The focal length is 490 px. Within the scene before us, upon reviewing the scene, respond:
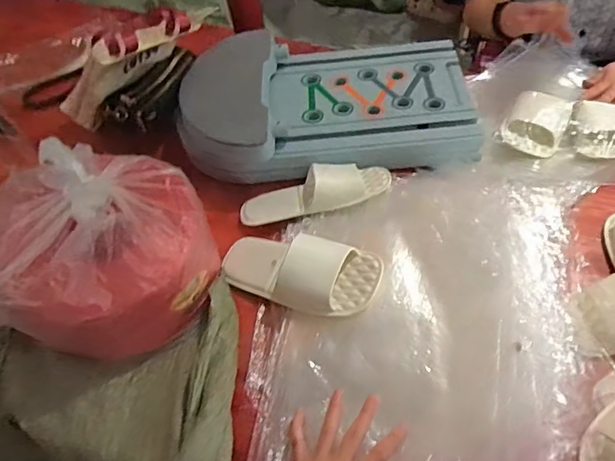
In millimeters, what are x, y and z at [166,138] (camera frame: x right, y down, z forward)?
(-253, -164, 920)

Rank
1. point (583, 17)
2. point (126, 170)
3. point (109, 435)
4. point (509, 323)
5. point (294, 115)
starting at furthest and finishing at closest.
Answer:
point (583, 17)
point (294, 115)
point (126, 170)
point (109, 435)
point (509, 323)

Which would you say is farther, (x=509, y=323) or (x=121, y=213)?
(x=121, y=213)

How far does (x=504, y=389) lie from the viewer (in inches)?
20.54

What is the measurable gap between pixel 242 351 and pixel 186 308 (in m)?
0.10

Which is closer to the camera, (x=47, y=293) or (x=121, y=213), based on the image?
(x=47, y=293)

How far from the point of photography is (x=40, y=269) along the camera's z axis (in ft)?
1.86

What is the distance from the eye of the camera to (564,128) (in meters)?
0.78

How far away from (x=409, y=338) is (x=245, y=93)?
0.62m

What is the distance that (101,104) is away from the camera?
886 millimetres

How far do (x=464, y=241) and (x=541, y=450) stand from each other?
25.9cm

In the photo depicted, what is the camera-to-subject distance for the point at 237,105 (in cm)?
99.5

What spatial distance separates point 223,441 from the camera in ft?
1.84

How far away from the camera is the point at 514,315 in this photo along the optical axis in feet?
1.80

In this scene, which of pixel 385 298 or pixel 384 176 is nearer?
pixel 385 298

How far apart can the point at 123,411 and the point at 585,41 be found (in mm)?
1086

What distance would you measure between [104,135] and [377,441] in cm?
75.4

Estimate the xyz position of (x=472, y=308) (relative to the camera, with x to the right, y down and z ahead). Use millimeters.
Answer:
(202, 96, 578)

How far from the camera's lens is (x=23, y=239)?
24.57 inches

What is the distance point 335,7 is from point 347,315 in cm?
180.7

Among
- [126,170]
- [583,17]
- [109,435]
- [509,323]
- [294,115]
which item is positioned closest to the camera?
[509,323]

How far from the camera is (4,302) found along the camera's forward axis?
56.9 centimetres

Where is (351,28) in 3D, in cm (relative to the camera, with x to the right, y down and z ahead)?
(19.1, -84.4, 209.8)
